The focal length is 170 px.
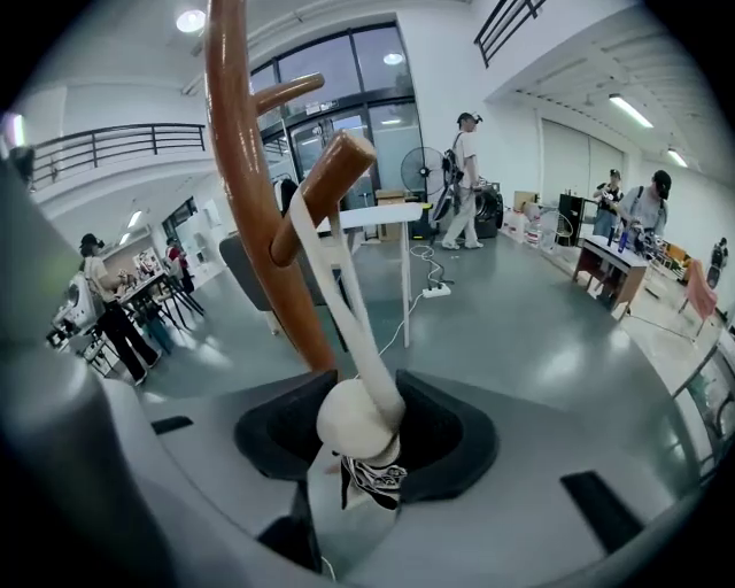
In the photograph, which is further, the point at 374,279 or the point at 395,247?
the point at 395,247

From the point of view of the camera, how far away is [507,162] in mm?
2091

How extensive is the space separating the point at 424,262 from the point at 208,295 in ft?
11.28

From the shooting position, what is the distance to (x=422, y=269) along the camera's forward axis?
5.981 feet

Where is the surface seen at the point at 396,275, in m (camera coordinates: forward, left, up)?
(1.827, -0.298, 0.159)

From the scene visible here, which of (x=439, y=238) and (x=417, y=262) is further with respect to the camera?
(x=439, y=238)

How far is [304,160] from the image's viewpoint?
2876mm

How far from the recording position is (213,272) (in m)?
3.88

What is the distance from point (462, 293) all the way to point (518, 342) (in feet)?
2.00

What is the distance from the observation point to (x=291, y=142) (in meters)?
2.66

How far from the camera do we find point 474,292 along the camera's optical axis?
1370mm

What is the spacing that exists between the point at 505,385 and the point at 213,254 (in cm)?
573.4

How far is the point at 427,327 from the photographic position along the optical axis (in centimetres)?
114.8

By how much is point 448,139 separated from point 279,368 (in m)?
3.71

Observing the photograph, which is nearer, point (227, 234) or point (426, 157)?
point (426, 157)

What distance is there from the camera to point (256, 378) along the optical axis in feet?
3.26

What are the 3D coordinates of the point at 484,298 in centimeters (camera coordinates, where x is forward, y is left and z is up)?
(128.9, -95.9, -6.8)

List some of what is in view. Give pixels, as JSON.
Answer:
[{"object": "short peg", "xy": [327, 184]}, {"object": "umbrella", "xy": [371, 482]}, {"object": "round white handle knob", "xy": [350, 419]}]
